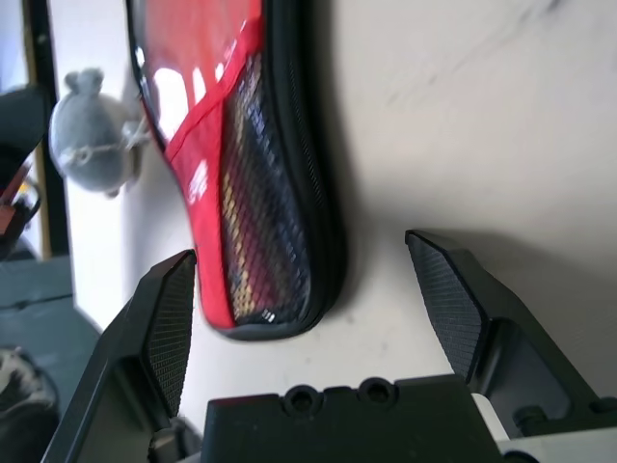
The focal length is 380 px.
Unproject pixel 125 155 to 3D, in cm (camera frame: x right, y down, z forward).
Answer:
(-15.5, -6.6, 32.9)

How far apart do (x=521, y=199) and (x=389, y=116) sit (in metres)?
0.058

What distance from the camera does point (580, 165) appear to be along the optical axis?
101 millimetres

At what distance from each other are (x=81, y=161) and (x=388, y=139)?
275 millimetres

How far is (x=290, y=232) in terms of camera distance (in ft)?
0.545

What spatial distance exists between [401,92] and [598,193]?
0.238ft

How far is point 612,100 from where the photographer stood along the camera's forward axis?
95mm

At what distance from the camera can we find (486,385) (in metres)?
0.091

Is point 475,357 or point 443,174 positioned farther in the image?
point 443,174

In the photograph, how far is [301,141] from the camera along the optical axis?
160 mm

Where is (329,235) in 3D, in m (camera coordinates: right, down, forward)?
(0.011, 0.002, 0.162)

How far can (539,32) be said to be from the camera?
105 mm

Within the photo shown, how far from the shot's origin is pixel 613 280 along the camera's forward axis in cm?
9.9

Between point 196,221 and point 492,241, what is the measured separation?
15.9 cm

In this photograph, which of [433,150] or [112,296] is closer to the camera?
[433,150]

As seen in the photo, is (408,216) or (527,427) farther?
(408,216)

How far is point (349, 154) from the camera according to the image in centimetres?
16.4

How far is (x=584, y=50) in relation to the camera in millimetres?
98

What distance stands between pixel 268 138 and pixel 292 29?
47 mm

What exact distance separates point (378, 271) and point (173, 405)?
0.094 metres

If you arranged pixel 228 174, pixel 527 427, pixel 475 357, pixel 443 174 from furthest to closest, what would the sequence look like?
pixel 228 174
pixel 443 174
pixel 475 357
pixel 527 427

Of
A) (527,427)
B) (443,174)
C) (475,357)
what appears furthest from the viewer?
(443,174)

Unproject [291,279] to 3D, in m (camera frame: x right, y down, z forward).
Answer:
(-0.005, 0.022, 0.170)
